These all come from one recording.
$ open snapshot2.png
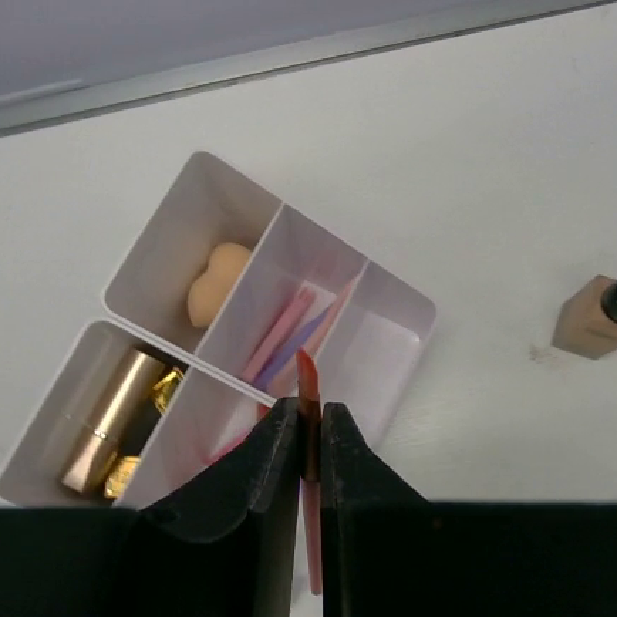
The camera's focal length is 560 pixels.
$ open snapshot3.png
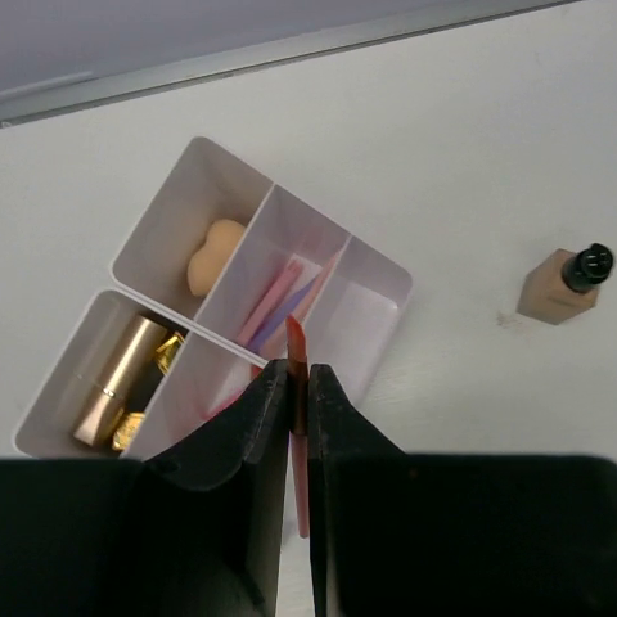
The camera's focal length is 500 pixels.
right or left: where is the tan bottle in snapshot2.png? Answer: right
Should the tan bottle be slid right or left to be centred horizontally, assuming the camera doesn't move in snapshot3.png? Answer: left
